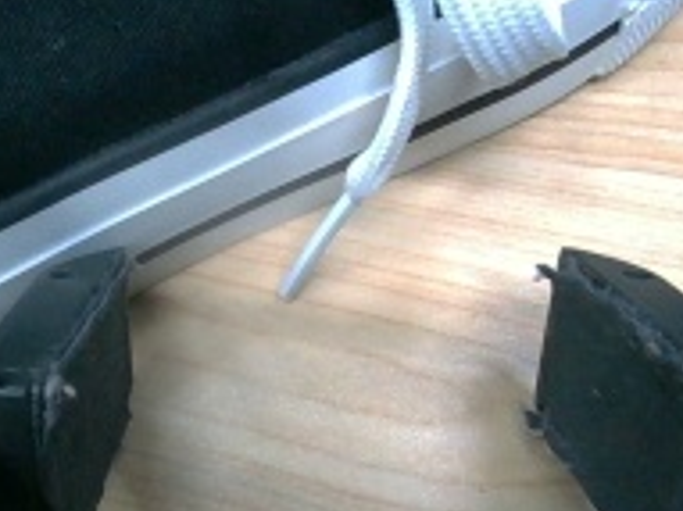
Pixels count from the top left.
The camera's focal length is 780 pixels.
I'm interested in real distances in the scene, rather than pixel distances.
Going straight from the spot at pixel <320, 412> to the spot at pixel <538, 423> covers 3.3 cm.
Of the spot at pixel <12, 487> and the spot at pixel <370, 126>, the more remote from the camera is the spot at pixel <370, 126>.
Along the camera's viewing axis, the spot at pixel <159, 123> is 9.8 cm out.
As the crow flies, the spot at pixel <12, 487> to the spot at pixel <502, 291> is 8.8 cm.
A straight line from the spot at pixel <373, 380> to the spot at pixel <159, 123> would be 5.2 cm long.
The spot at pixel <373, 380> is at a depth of 12.2 cm.
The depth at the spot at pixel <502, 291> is 13.2 cm.
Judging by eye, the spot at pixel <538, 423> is 12.0 cm from the camera.
